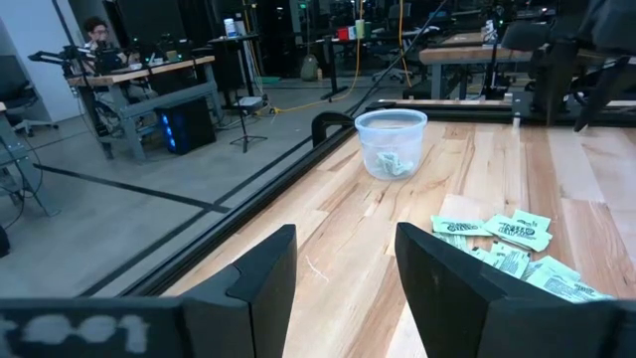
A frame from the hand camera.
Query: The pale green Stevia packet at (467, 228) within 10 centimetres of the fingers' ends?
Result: No
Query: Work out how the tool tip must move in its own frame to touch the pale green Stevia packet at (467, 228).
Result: 15.2 centimetres to the right / 11.3 centimetres down / 22.1 centimetres forward
